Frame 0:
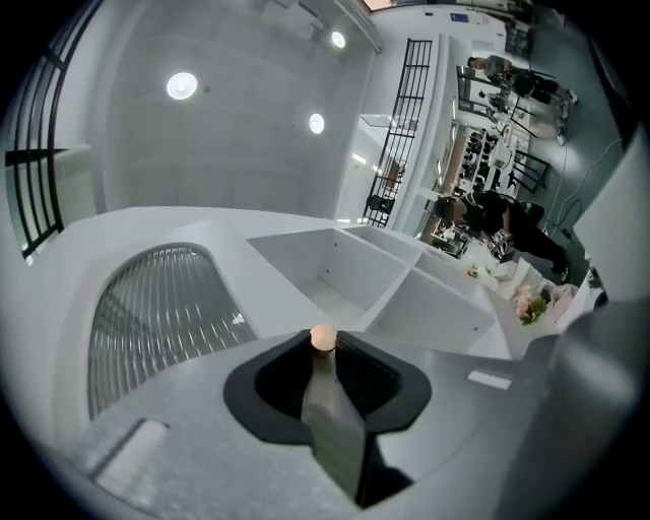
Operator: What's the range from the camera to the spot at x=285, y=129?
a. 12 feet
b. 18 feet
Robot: a
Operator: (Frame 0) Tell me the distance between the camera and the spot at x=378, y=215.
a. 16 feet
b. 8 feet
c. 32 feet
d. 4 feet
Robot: a
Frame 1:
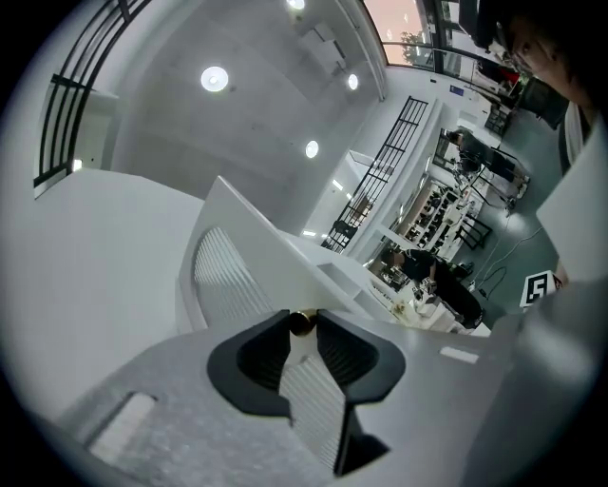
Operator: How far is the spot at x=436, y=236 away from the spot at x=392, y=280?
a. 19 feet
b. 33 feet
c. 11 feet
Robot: c
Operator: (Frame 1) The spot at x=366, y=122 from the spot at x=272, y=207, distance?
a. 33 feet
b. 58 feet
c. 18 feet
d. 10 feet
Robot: c
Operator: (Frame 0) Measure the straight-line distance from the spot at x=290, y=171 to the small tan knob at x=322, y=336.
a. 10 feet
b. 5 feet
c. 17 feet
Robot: c
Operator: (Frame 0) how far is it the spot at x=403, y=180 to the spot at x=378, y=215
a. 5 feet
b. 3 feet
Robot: a
